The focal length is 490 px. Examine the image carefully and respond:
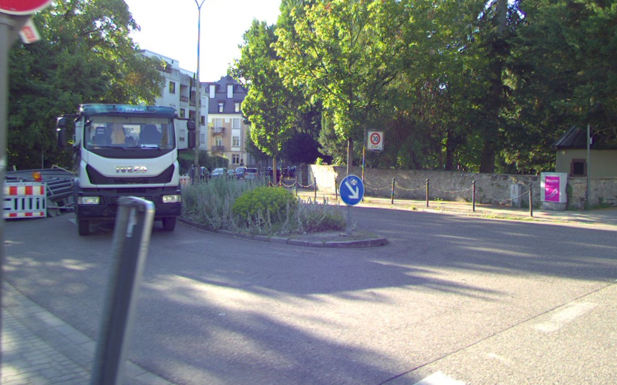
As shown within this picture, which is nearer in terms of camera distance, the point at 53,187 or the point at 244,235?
the point at 244,235

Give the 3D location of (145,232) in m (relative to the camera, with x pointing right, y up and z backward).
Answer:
(-3.73, -0.89, -11.05)

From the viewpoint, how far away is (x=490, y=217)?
15383mm

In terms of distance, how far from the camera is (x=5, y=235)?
34.2 feet

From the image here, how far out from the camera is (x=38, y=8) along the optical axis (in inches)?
89.7

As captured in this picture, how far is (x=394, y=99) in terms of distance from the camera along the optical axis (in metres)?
21.1

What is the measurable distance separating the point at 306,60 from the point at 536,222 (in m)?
12.7

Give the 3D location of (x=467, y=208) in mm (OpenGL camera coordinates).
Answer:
(5505, -512, -17796)

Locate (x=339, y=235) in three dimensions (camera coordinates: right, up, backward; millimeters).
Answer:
(595, -802, -9784)

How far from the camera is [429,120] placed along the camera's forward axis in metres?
25.9

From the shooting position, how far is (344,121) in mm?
22796

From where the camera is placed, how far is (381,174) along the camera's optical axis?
2604cm

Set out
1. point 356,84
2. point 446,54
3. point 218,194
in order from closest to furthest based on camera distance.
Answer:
point 218,194 < point 446,54 < point 356,84

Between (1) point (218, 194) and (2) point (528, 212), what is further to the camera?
(2) point (528, 212)

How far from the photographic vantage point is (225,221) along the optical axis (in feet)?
38.3

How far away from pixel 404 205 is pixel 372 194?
20.0ft

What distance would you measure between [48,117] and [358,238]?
17.2 metres

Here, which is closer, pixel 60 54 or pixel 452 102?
pixel 60 54

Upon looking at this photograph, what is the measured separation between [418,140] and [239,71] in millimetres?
13337

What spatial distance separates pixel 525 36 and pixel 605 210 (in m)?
7.46

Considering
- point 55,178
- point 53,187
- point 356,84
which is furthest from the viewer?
point 356,84

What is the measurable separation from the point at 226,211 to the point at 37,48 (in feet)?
51.1

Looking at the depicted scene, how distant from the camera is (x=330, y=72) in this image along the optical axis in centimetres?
2224
